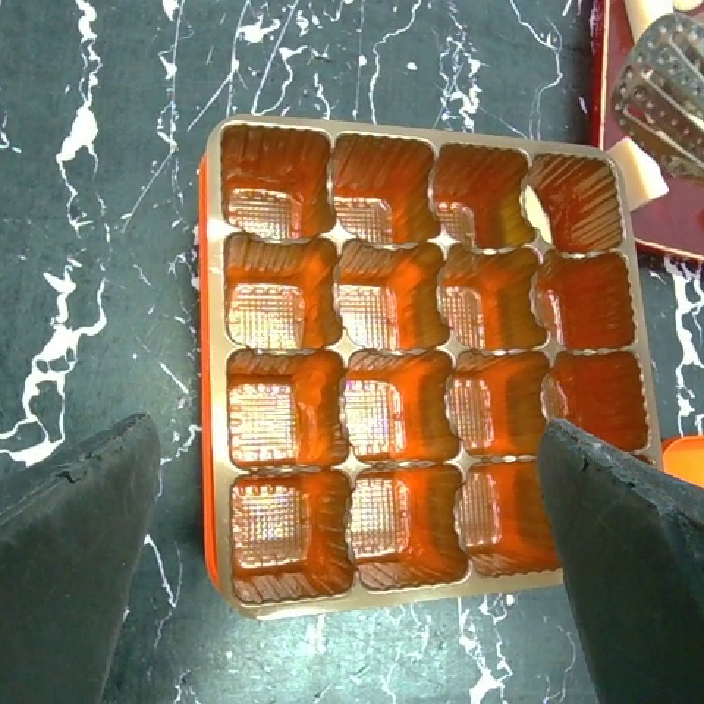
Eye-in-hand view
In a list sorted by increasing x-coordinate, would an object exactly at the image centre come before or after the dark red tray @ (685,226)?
before
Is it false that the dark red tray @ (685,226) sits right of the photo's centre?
no
